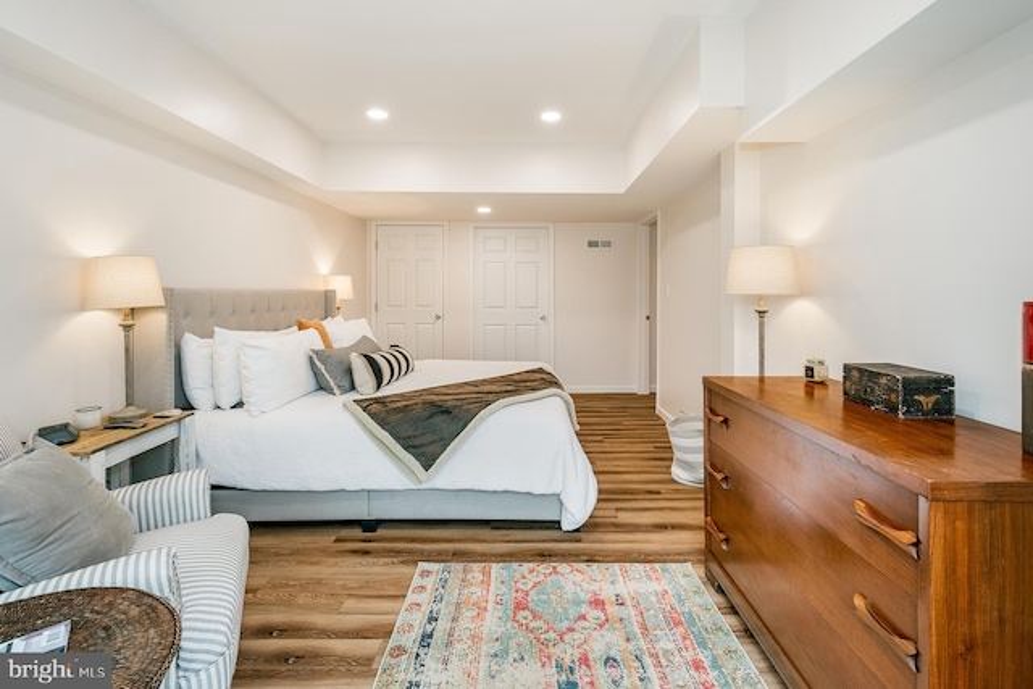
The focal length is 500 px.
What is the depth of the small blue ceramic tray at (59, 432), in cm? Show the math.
Opposite edges: (37, 437), (77, 429)
True size ≈ 15.1 cm
Apparent size = √((77 − 37)² + (437 − 429)²) = 41 px
Depth = focal length × true size / apparent size = 500 × 15.1 / 41 = 184.1 cm
